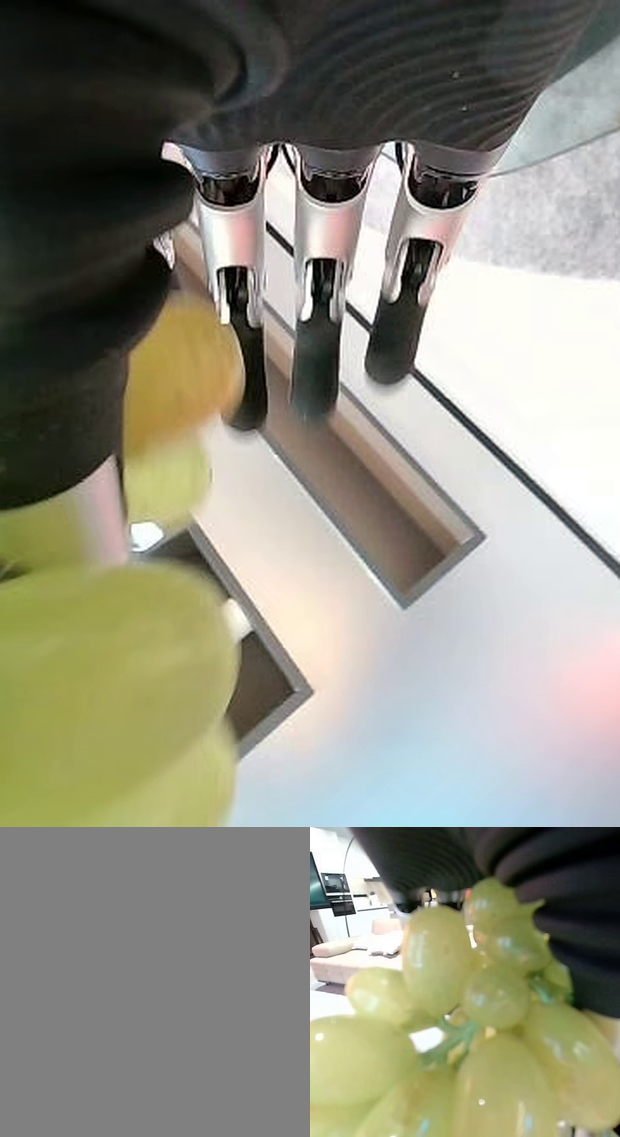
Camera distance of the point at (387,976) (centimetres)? Approximately 6.3 cm
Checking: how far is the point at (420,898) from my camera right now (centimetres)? Approximately 7.1 cm
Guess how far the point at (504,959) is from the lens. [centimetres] Approximately 6.2 cm
